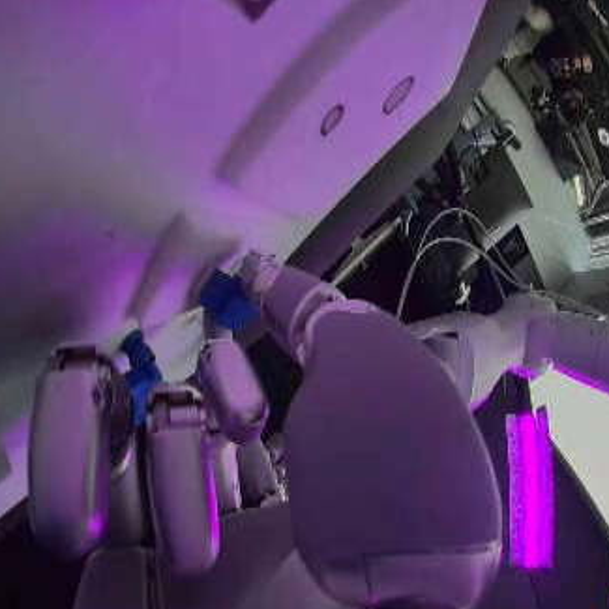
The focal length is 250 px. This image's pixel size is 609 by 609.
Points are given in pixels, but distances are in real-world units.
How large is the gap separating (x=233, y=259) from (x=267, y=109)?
7.1 centimetres

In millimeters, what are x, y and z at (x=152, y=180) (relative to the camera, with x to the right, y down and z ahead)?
(-43, -30, 63)

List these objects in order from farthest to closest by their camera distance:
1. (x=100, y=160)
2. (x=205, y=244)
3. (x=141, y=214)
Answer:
(x=205, y=244), (x=141, y=214), (x=100, y=160)

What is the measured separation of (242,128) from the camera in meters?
0.076

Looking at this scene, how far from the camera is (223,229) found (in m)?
0.108

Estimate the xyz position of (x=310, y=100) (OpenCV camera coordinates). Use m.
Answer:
(0.003, -0.057, 0.079)

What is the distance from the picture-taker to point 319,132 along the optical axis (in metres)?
0.099

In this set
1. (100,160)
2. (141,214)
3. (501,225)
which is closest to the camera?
(100,160)

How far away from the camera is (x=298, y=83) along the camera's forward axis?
0.073 meters

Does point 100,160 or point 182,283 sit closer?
point 100,160

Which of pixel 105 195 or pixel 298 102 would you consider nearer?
pixel 105 195

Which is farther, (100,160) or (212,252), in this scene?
(212,252)

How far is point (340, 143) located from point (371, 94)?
0.026 metres

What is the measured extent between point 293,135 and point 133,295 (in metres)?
0.081

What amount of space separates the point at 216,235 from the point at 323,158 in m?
0.061

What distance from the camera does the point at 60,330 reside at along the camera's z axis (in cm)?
6.4

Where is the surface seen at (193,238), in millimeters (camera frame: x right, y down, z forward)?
(-44, -22, 96)

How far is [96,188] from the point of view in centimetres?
4.9

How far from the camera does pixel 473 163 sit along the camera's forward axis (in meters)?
1.087

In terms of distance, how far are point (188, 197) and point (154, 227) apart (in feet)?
0.046

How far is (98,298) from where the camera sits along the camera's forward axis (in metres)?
0.073

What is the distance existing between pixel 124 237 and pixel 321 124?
0.080 metres

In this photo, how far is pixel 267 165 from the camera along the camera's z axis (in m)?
0.092
